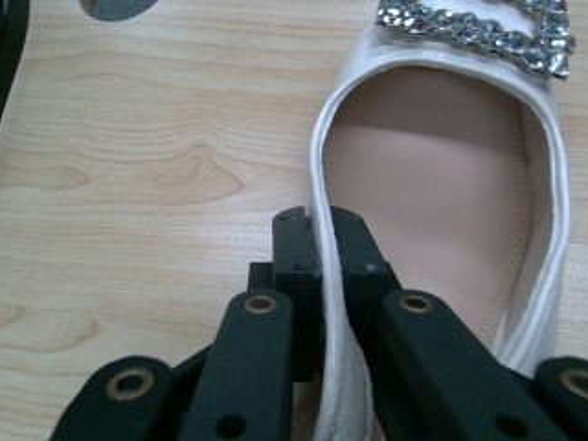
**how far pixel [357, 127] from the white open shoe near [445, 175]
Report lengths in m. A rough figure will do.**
0.04 m

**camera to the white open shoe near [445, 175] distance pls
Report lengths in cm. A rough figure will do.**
14 cm

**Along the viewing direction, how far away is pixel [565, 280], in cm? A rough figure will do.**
14 cm

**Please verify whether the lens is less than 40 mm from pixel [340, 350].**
no

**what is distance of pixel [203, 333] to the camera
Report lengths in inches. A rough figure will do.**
6 in

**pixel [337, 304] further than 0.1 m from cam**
no

